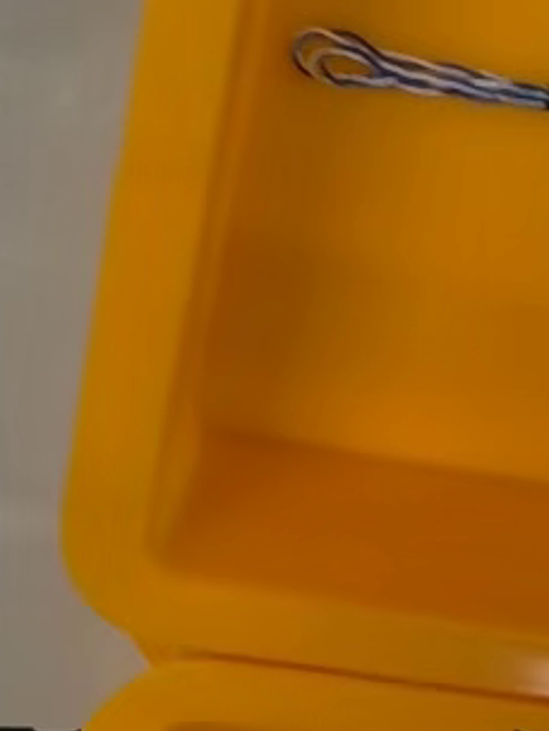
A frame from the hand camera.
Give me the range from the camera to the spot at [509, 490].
24.7 centimeters
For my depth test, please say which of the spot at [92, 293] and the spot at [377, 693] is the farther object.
the spot at [92, 293]
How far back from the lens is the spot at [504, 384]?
24.3 centimeters
